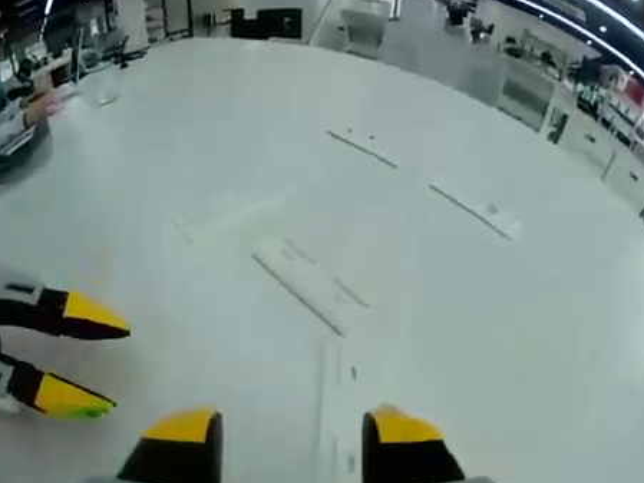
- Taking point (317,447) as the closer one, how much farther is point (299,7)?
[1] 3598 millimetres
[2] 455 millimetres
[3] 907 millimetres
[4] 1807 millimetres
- [4] 1807 millimetres
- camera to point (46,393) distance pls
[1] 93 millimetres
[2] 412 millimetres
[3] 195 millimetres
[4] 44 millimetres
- [1] 93 millimetres
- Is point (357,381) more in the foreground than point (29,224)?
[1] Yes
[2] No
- [1] Yes
